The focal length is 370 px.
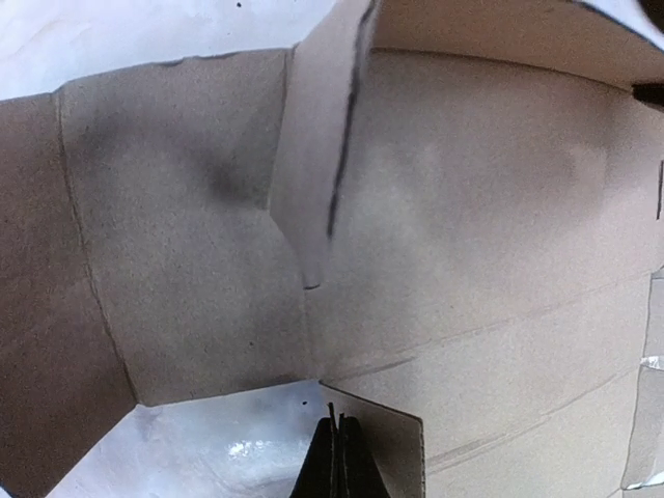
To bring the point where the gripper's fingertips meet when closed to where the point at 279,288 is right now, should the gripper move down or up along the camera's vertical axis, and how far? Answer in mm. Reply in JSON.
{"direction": "up", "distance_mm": 38}

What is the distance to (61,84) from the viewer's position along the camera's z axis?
0.360ft

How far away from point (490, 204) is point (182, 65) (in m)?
0.127

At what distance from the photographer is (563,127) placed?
0.134 meters

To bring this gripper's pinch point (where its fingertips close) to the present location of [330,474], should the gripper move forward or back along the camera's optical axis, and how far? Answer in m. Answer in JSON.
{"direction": "back", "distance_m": 0.027}

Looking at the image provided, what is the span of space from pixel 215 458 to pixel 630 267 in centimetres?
20.9

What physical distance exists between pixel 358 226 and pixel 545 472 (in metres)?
0.153

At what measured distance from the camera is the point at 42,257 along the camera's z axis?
0.334 feet

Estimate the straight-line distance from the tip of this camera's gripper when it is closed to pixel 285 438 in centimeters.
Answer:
3.8

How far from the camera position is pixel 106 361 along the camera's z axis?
10.8cm

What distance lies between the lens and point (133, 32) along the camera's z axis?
0.376 feet

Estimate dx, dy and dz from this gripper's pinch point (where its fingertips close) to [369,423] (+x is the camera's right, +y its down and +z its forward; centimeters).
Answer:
(0.8, -0.6, -0.8)

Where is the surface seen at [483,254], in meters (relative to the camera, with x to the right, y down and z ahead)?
(0.057, 0.002, 0.131)

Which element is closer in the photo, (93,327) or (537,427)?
(93,327)

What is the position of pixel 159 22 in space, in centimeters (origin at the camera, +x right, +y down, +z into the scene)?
(-7.0, -9.1, 11.6)

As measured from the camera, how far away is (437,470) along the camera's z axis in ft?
0.423

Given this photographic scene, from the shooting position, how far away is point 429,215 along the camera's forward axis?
0.127 m

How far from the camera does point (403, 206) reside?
12.6 cm

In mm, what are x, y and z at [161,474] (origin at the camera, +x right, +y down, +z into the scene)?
(-67, 88, 114)

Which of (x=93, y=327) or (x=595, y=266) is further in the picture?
(x=595, y=266)

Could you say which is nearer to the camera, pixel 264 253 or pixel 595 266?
pixel 264 253

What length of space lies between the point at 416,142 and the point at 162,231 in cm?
9.3

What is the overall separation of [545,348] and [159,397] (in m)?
0.156

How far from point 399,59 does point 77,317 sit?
148 mm

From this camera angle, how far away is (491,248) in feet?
0.430
